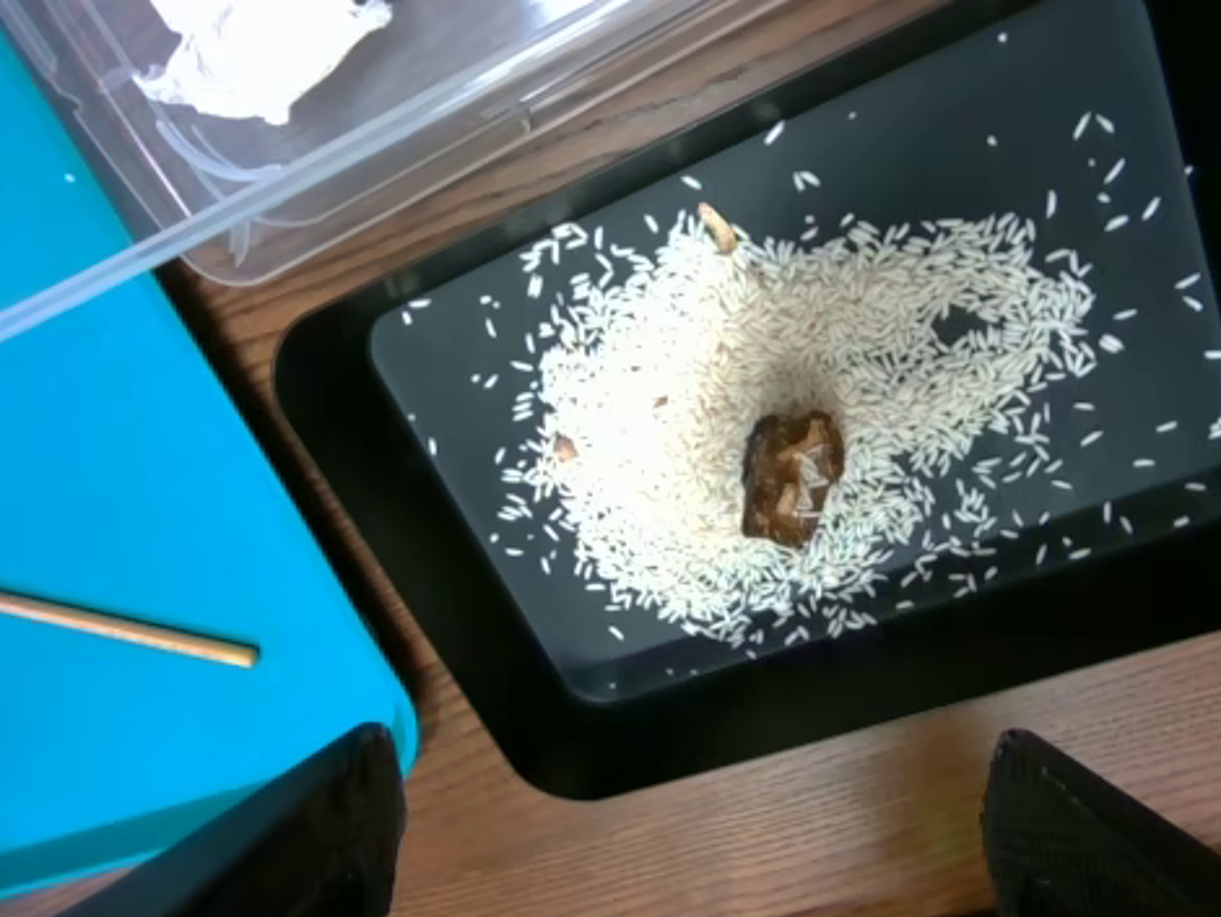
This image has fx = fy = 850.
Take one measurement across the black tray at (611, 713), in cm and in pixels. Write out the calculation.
Real size ≈ 19.5 cm
Edges: (751, 102), (919, 711)
Apparent size = √((919 - 751)² + (711 - 102)²) = 632 px
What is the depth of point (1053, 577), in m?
0.282
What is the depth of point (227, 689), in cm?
34.5
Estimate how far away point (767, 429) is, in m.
0.262
